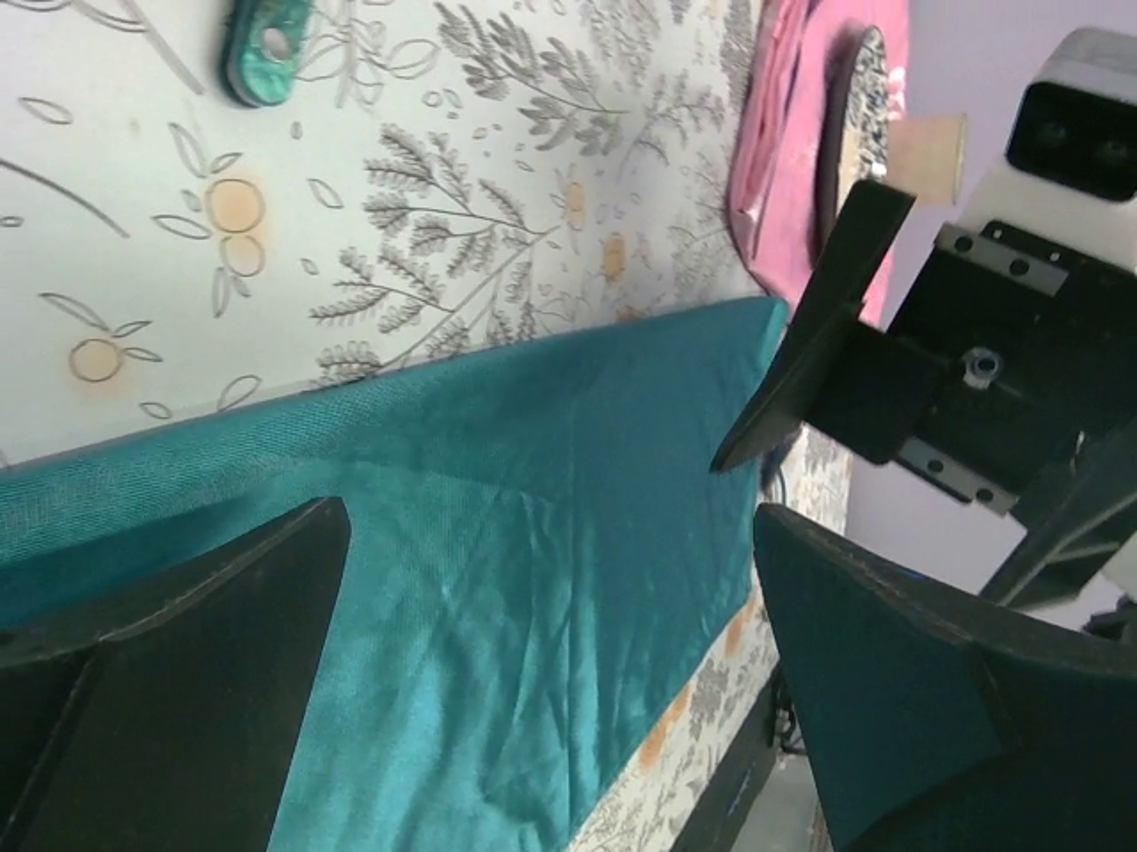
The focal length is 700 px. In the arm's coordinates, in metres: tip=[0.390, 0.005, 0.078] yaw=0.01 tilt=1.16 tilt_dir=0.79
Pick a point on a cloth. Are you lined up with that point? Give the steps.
Cloth: pixel (546, 572)
Going straight down, the gripper lands at: (353, 479)
Error right in the picture ≈ 0.095 m
Error up in the picture ≈ -0.058 m
Picture right, in the arm's axes = (cos(yaw), sin(yaw)) = (cos(0.01), sin(0.01)) = (1.000, 0.010)
Picture up, in the arm's axes = (-sin(yaw), cos(yaw)) = (-0.010, 1.000)
Move = error right · picture right + error up · picture up = 0.095 · (1.000, 0.010) + (-0.058) · (-0.010, 1.000) = (0.096, -0.057) m
Goal = tip + move = (0.390, 0.005) + (0.096, -0.057) = (0.486, -0.052) m
Distance to move = √(0.096² + (-0.057)²) = 0.112 m
Lined up (within 0.02 m)? 0.112 ≥ 0.02, so no
